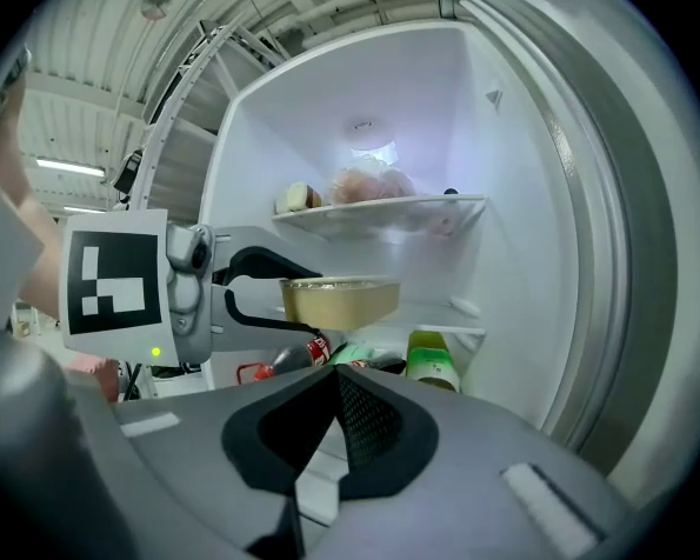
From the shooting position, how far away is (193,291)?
94mm

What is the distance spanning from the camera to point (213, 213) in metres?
0.238

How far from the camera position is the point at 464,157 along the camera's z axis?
27.9 centimetres

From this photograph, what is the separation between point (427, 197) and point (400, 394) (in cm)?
27.4

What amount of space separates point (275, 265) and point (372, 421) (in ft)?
0.486

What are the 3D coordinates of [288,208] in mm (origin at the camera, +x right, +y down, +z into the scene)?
(-125, -148, 338)

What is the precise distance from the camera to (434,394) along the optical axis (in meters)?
0.064

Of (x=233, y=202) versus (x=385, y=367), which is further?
(x=385, y=367)

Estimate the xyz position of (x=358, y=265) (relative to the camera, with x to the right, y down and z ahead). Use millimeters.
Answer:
(27, -48, 581)

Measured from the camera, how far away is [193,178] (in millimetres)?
431

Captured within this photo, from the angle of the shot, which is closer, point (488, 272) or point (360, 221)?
point (488, 272)

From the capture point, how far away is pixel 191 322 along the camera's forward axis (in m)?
0.095

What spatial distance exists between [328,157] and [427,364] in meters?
0.543

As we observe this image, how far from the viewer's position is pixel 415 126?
12.14 inches

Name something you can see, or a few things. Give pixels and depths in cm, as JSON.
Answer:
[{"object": "container", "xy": [340, 299], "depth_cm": 14.8}]

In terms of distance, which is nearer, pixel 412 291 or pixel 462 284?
pixel 462 284

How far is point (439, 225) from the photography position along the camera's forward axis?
38.9 cm

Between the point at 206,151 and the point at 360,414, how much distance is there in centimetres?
60.7
